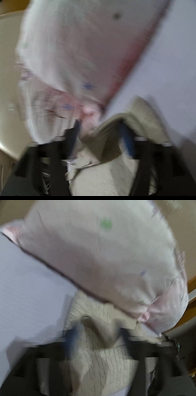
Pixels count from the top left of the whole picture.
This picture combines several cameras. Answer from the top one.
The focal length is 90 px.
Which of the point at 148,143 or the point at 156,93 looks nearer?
the point at 148,143

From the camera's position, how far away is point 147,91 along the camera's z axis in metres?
0.15

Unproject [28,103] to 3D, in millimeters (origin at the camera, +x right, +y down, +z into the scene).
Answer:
(-293, 20, 313)

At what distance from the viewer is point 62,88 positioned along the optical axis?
240mm

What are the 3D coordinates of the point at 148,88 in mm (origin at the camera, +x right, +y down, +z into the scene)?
(94, -18, 152)

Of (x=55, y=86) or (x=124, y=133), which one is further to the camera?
(x=55, y=86)

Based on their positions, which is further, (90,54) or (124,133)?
(90,54)

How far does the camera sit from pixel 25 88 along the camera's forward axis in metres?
0.30

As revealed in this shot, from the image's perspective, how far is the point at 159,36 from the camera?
13.5cm

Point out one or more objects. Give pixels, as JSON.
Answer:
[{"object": "sweater", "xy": [131, 120]}]

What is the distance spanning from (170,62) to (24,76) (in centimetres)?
46.6

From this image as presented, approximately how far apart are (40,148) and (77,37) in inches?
7.08

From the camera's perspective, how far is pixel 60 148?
0.07 m

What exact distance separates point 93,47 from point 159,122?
0.560 feet

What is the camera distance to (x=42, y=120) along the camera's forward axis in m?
0.32

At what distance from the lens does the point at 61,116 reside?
316mm

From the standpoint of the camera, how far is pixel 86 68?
191 mm

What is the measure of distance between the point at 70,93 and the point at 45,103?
13.3cm
